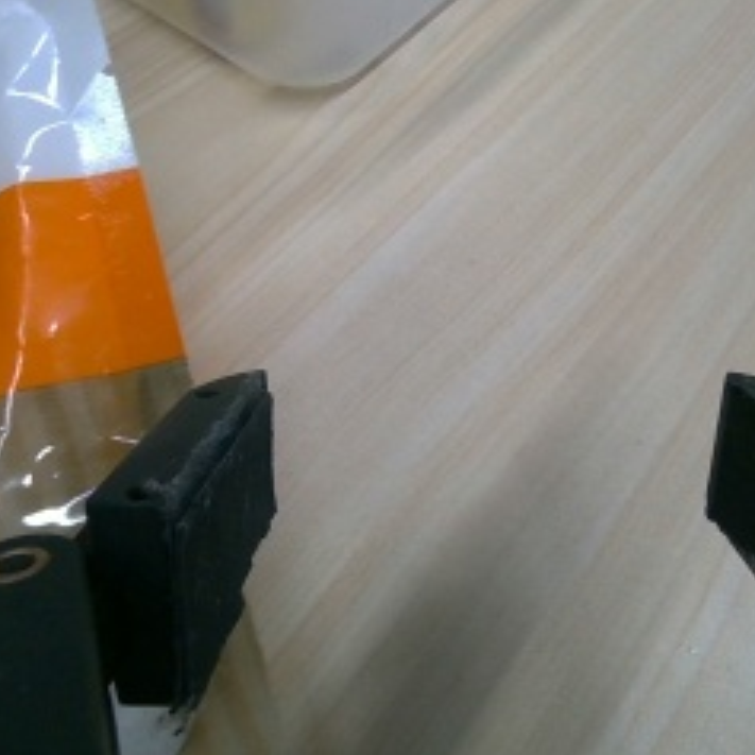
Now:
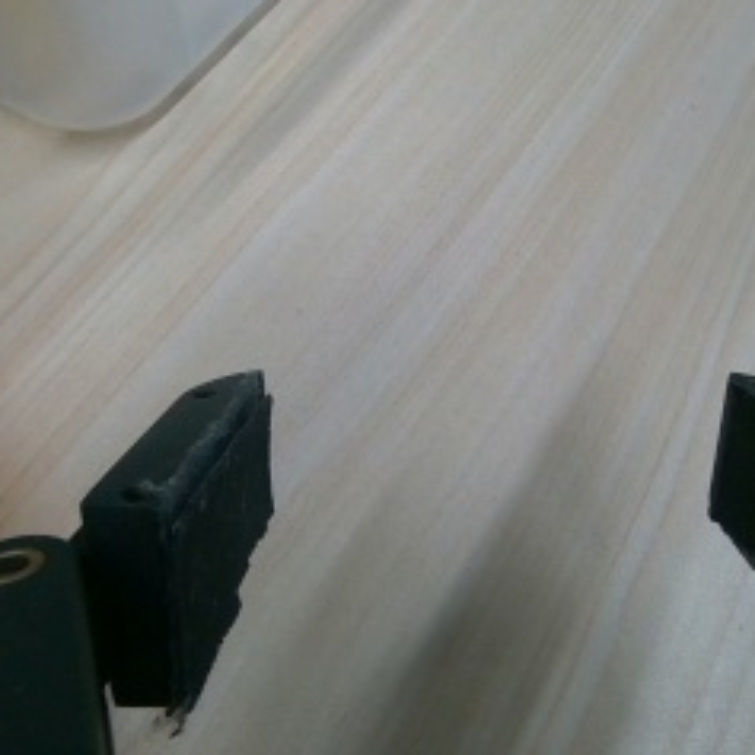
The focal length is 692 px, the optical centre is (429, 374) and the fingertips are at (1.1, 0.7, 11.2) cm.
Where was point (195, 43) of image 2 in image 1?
[387, 23]
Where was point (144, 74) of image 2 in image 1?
[343, 46]
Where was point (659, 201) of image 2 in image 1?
out of view
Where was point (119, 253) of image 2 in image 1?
[314, 196]
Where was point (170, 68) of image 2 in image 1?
[365, 44]
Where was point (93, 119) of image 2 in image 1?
[299, 77]
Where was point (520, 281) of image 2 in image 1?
[667, 263]
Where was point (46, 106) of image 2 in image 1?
[262, 59]
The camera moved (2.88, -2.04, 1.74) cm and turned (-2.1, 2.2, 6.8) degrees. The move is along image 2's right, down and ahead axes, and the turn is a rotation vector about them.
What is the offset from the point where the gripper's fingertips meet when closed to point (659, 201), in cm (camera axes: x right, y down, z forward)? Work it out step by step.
In image 1: out of view, so can't triangulate
Depth ~ 17.3 cm
Right of the camera = (x - centre x) * depth / focal length = (659 - 429) * 17.3 / 692 = 5.8 cm
Down from the camera = (y - centre y) * depth / focal length = (201 - 374) * 17.3 / 692 = -4.3 cm
From the fingertips = (right, down, depth) - fingertips = (5.8, -4.3, 17.3) - (1.1, 0.7, 11.2) = (4.7, -5.0, 6.1) cm
Would closing now pinch that exact spot? no
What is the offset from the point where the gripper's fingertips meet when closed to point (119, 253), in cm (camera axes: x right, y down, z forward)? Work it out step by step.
In image 1: (314, 196)
Lens distortion: small
Without the rotation = (314, 196) rotated by (2.1, -2.2, -6.8) degrees = (263, 184)
Disparity in x = 263 - 119 = 144 px
Pixels from centre = 263 - 429 = -166 px
Depth = (focal length * move right - pixels from centre * move ahead) / disparity = (692 * 2.88 - (-166) * 1.74) / 144 = (1992.96 - (-288.84)) / 144 = 2281.8 / 144 = 15.8 cm
Right of the camera = (x - centre x) * depth / focal length = (119 - 429) * 15.8 / 692 = -7.1 cm
Down from the camera = (y - centre y) * depth / focal length = (253 - 374) * 15.8 / 692 = -2.8 cm
From the fingertips = (right, down, depth) - fingertips = (-7.1, -2.8, 15.8) - (1.1, 0.7, 11.2) = (-8.2, -3.5, 4.6) cm
Would closing now pinch that exact spot? no
